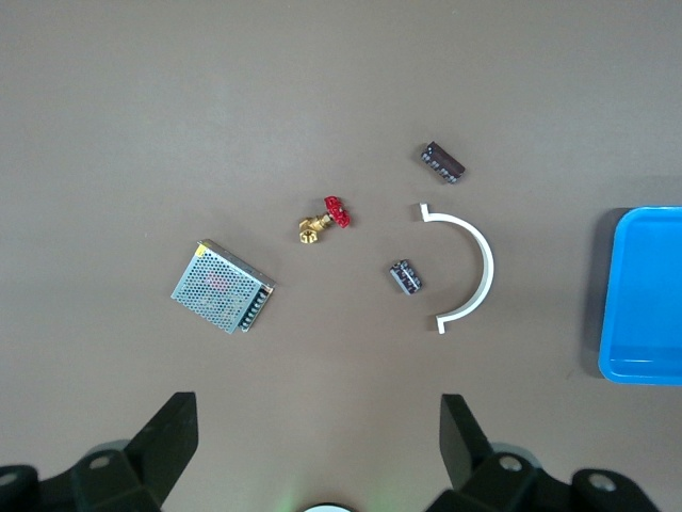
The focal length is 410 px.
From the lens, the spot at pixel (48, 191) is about 65.0 cm away.
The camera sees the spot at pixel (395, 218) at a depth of 62.3 cm.
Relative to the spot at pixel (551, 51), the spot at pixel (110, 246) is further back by 9.5 cm.
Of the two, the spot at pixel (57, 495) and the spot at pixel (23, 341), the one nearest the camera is the spot at pixel (57, 495).
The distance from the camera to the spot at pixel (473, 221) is 61.6 cm.
